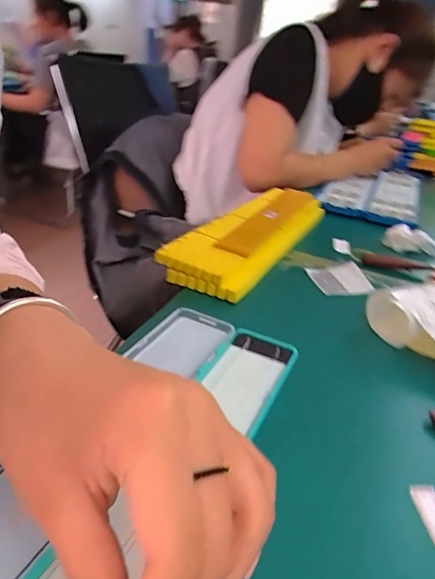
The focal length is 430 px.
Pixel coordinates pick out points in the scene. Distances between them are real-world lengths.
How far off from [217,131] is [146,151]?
6.99 inches

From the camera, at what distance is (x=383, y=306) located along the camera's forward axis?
1.257 ft

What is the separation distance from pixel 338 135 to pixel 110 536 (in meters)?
1.152

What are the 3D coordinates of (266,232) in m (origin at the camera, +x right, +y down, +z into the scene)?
(0.059, -0.070, 0.520)

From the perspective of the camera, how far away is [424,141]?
1.308 meters

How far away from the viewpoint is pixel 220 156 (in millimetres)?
877

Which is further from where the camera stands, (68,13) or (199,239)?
(68,13)

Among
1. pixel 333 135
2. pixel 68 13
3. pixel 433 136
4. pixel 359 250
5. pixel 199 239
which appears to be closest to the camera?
pixel 199 239

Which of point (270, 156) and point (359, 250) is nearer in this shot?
point (359, 250)

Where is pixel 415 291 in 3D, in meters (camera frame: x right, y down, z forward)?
(0.188, 0.001, 0.407)

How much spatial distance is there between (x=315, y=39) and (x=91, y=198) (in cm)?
55.7

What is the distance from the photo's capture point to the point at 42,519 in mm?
148

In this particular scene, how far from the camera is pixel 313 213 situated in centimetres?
66.6

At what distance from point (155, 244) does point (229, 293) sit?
0.488 metres

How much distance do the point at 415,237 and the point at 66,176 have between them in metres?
2.371

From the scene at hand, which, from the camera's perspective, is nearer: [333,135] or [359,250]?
[359,250]

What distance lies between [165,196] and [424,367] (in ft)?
2.329

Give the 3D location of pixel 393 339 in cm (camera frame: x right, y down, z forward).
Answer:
(16.4, 4.6, 39.7)

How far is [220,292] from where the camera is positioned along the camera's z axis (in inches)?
16.56

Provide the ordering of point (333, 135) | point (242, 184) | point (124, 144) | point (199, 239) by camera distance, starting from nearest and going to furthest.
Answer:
point (199, 239) → point (242, 184) → point (124, 144) → point (333, 135)

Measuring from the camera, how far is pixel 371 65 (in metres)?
0.942

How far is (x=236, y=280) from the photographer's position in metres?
0.422

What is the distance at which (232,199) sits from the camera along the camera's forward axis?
853mm
